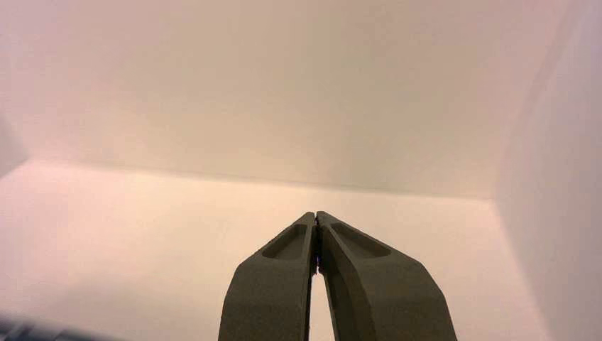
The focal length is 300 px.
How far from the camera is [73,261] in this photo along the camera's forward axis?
468mm

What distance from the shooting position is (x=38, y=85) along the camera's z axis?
0.545 m

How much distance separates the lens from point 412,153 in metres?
0.457

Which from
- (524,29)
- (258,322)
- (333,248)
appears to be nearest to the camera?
(258,322)

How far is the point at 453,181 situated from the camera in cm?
47.2

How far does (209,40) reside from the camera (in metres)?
0.428

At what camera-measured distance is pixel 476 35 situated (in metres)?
0.351

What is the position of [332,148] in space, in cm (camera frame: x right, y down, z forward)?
(5.2, -3.1, 48.2)

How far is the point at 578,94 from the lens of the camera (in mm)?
313

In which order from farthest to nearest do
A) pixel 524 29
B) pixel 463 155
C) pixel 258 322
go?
pixel 463 155 > pixel 524 29 > pixel 258 322

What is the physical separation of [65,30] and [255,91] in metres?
0.319

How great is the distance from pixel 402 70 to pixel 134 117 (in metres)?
0.456

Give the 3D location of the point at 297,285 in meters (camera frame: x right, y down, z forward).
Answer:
(-0.001, 0.029, 0.074)

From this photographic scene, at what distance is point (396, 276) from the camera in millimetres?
76

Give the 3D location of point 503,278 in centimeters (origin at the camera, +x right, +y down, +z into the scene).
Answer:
(26.9, 14.6, 39.5)

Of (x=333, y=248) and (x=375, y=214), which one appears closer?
(x=333, y=248)

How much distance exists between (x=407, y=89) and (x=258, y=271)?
0.381 m

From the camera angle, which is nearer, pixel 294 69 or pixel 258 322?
pixel 258 322

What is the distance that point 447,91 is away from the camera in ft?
1.295

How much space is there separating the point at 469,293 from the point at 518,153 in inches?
7.71

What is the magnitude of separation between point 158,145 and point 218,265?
262 mm

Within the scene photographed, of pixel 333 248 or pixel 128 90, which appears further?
pixel 128 90

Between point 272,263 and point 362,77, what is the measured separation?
0.364m
